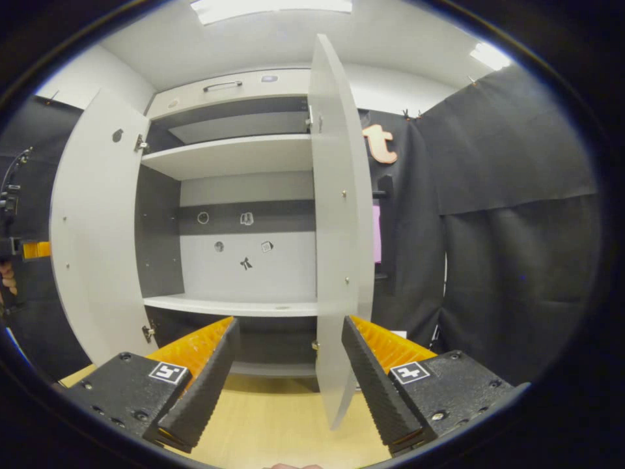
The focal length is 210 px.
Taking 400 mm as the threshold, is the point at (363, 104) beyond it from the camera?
yes

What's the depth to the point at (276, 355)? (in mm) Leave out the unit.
615

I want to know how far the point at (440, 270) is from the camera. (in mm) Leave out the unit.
1004

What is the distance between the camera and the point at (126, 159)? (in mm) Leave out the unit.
330

